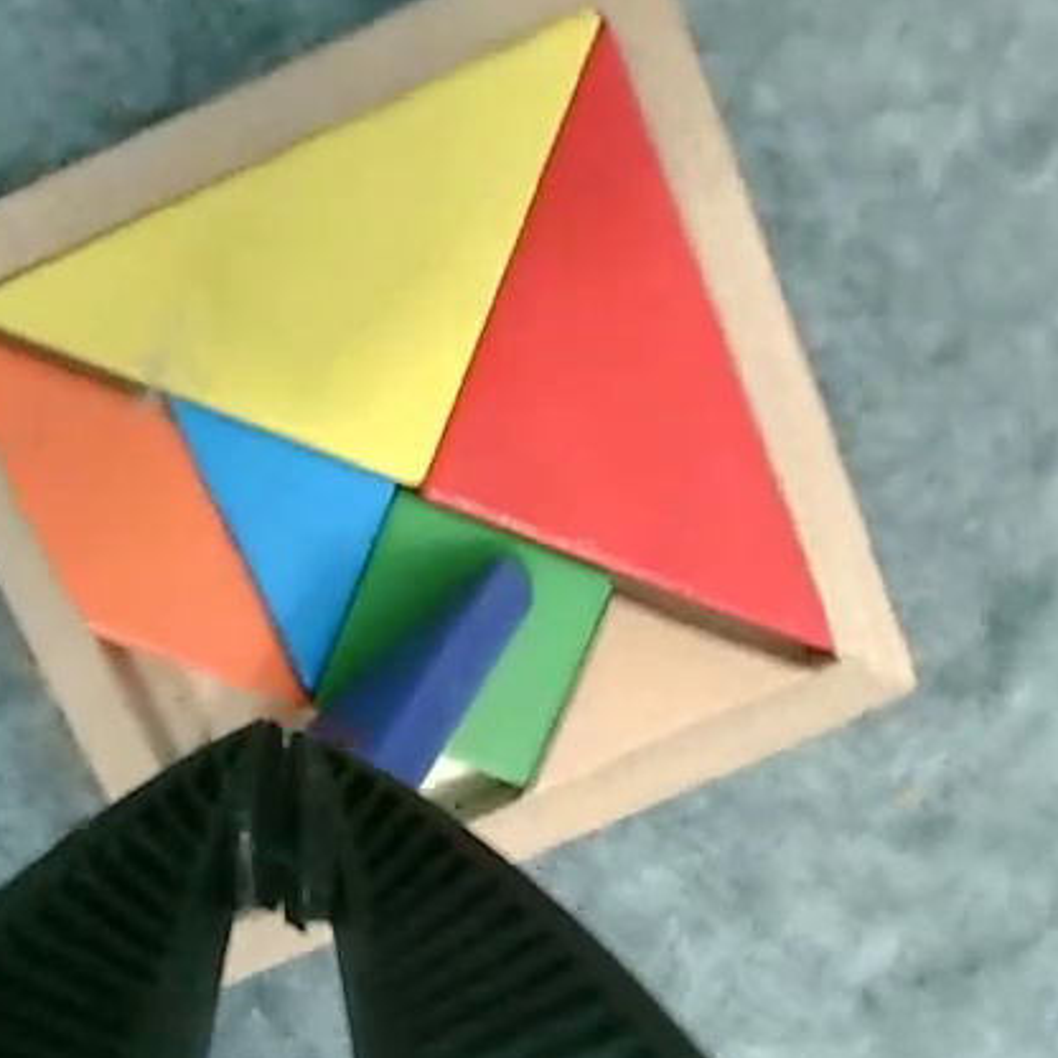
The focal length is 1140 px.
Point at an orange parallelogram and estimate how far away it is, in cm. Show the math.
Position in the image: (118, 520)
Edges: (47, 555), (197, 480)
Span in the image = √((197 − 47)² + (555 − 480)²) = 168 px
Physical span ≈ 2.5 cm
Distance from the camera = focal length × physical span / span in the image = 1140 × 2.5 / 168 = 17.0 cm
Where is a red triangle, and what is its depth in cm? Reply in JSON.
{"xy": [626, 403], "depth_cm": 16.5}
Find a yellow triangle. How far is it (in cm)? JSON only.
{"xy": [286, 278], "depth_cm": 16.0}
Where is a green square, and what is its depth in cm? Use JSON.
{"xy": [537, 659], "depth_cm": 17.1}
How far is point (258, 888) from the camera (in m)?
0.115
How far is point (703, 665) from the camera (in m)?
0.174
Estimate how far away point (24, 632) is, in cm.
17.0
